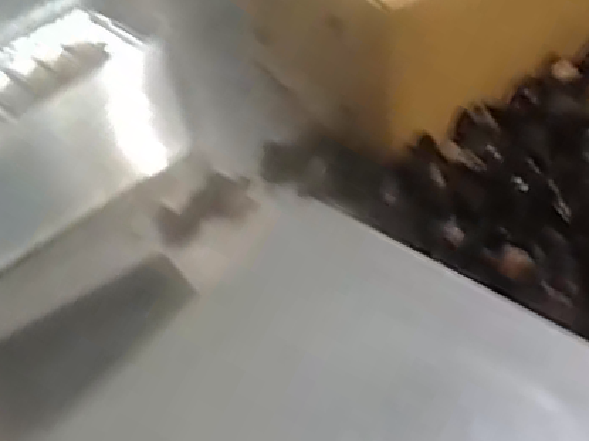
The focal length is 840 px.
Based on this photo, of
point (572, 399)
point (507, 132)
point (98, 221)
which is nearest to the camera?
point (572, 399)

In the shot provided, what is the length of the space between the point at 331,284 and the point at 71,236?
28.5 centimetres

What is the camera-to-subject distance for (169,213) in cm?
67.5

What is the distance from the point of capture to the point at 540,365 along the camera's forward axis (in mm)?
413

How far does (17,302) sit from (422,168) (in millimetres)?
325

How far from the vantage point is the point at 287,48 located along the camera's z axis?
72.5 cm

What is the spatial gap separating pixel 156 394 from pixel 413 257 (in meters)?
0.16

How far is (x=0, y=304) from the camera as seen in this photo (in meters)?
0.65

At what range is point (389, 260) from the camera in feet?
1.53

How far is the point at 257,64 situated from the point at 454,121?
212mm

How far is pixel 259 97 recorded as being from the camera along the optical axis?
0.77m

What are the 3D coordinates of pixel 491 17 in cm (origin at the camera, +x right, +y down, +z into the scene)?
(14.2, -14.7, 59.0)

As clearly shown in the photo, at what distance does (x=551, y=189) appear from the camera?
0.55 meters

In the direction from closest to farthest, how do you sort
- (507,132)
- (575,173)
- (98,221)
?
(575,173) → (507,132) → (98,221)

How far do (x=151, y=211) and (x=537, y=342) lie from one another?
35.6cm

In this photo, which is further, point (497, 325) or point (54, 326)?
point (54, 326)

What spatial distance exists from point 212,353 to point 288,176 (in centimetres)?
24.2

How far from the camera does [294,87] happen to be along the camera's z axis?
72.2 centimetres

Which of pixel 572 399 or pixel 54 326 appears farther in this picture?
pixel 54 326

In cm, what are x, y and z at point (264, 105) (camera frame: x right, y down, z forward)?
(-2.7, -10.6, 76.7)

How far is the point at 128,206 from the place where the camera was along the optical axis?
2.234ft

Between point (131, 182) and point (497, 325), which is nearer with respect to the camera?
point (497, 325)

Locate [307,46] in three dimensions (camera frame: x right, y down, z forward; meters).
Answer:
(0.011, -0.145, 0.690)
